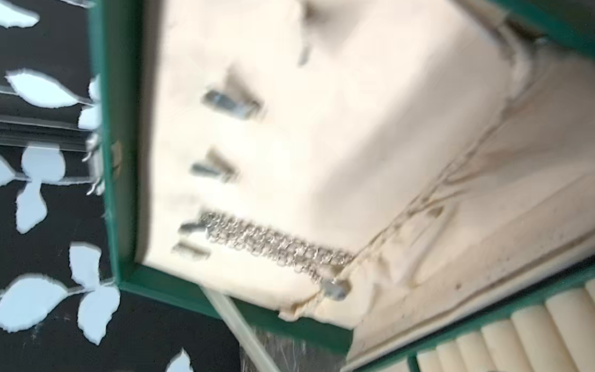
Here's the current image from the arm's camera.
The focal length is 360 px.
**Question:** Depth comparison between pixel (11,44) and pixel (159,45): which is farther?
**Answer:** pixel (11,44)

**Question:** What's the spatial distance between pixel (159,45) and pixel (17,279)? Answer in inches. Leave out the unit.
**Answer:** 26.4

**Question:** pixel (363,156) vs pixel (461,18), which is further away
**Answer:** pixel (363,156)

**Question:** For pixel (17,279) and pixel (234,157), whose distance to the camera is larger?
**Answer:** pixel (17,279)

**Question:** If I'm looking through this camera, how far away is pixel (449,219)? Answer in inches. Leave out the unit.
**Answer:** 6.1

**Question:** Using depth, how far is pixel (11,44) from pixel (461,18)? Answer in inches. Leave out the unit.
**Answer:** 26.3

